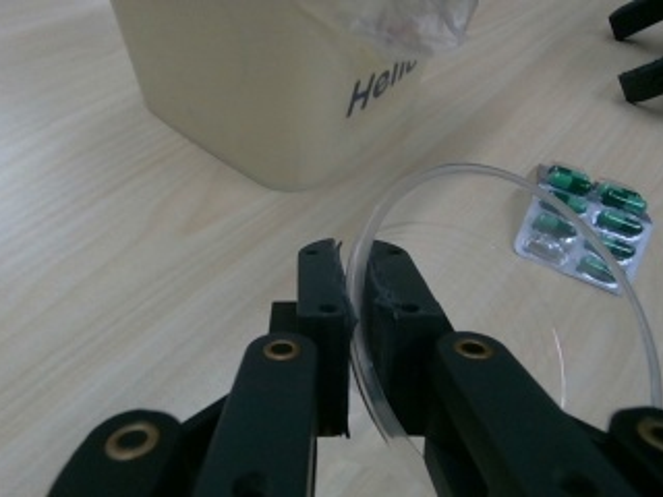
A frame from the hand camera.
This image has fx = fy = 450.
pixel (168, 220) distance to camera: 23.0 cm
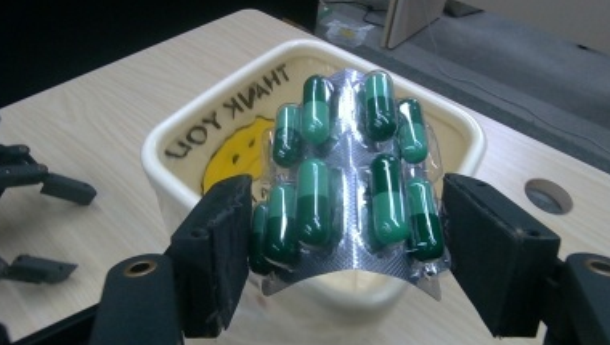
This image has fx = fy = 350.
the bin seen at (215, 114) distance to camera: 23.1 cm
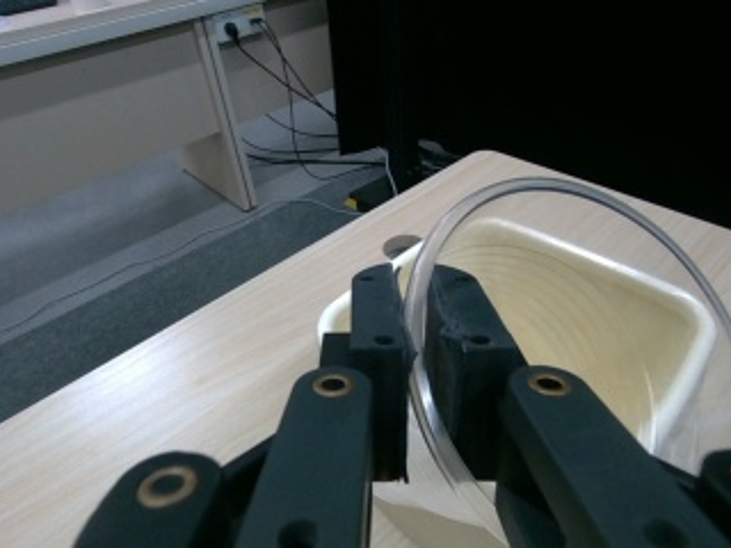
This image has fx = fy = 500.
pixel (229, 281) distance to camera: 160.3 cm
